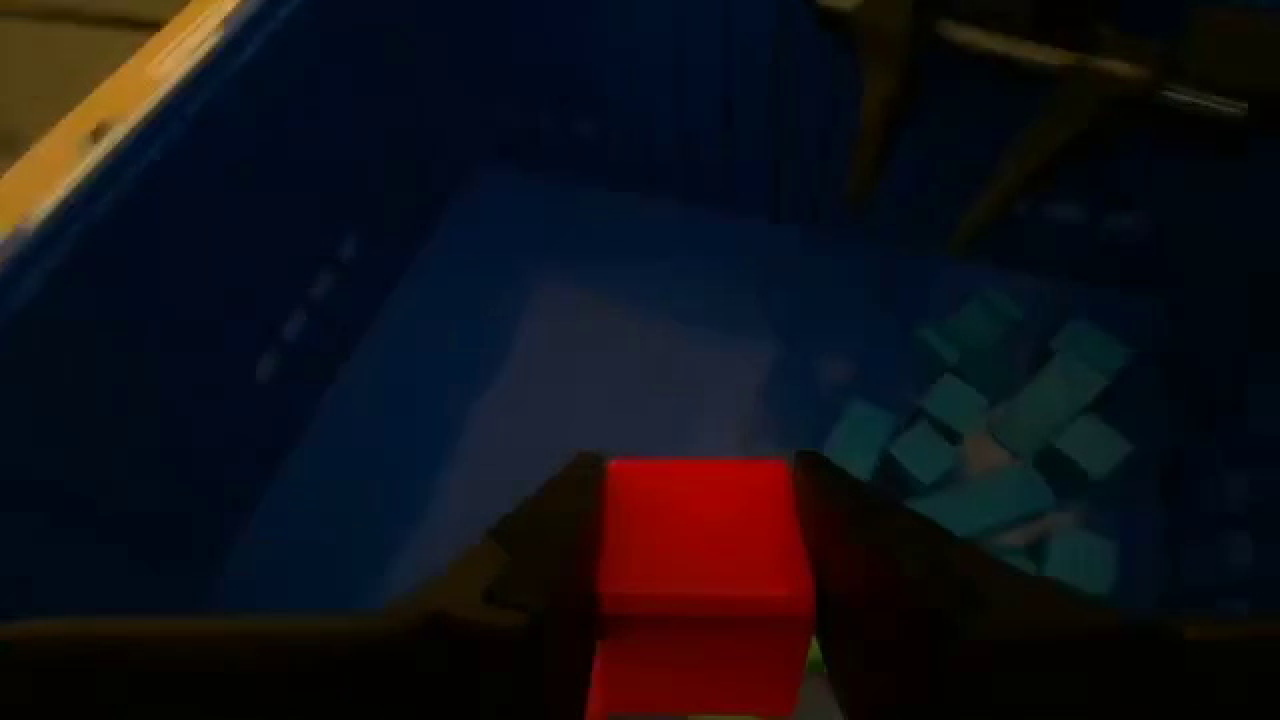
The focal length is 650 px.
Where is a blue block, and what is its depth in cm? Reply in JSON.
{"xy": [1007, 497], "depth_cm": 35.2}
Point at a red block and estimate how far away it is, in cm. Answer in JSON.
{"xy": [705, 581], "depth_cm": 8.6}
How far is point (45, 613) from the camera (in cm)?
29.4
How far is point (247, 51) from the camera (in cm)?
33.0
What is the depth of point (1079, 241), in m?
0.36
